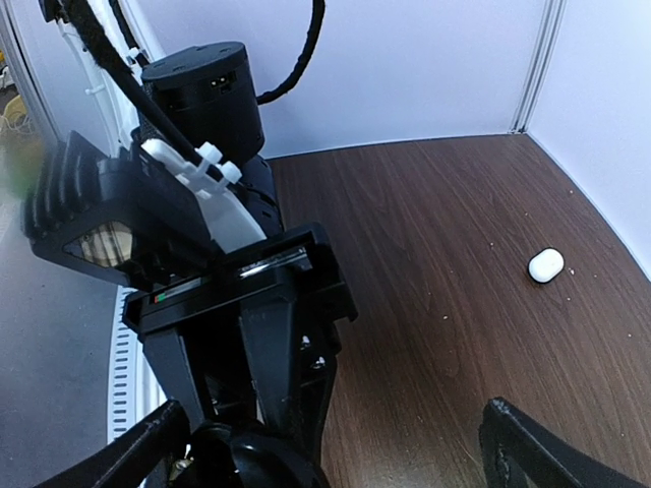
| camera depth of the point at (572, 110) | 22.4 inches |
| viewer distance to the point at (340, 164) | 23.3 inches |
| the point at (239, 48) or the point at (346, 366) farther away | the point at (346, 366) |
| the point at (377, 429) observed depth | 12.5 inches |
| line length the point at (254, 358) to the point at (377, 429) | 10.5 inches |
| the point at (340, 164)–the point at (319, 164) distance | 1.4 inches |
